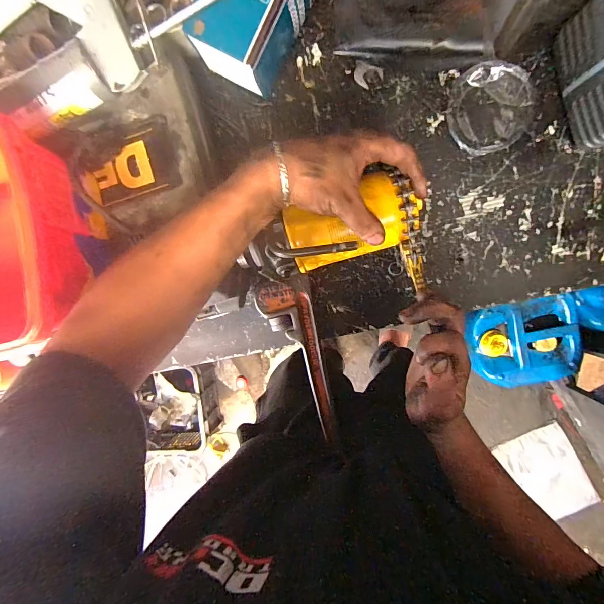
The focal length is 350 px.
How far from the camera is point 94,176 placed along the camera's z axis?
38.8 centimetres

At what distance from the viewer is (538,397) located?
1.330 metres

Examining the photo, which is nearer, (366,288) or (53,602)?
(53,602)

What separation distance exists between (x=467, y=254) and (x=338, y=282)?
0.164 meters

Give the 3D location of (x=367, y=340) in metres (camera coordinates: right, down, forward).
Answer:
(0.253, 0.148, 1.352)

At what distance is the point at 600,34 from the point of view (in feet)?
1.040

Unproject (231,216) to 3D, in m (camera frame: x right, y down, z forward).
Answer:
(-0.059, -0.071, 0.288)

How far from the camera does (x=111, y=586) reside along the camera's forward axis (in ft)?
0.979

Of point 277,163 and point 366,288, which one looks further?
point 366,288

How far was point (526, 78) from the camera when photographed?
40.1cm

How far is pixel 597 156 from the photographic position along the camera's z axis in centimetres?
40.6

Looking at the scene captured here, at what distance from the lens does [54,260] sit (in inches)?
11.61

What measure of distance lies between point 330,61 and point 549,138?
0.903 feet

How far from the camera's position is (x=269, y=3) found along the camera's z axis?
0.348 metres

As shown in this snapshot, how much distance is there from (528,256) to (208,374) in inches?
50.29

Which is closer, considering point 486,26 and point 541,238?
point 486,26

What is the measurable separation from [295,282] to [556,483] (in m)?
1.588

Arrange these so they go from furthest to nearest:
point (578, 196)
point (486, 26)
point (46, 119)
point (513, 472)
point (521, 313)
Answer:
point (513, 472) > point (521, 313) > point (578, 196) > point (46, 119) > point (486, 26)

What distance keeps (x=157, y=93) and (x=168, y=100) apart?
0.018 metres

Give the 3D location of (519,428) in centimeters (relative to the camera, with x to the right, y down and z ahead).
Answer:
(84.1, 48.8, 134.8)

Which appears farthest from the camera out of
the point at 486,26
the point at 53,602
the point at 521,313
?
the point at 521,313

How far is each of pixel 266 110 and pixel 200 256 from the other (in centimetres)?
26.3

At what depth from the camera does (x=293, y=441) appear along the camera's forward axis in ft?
1.476
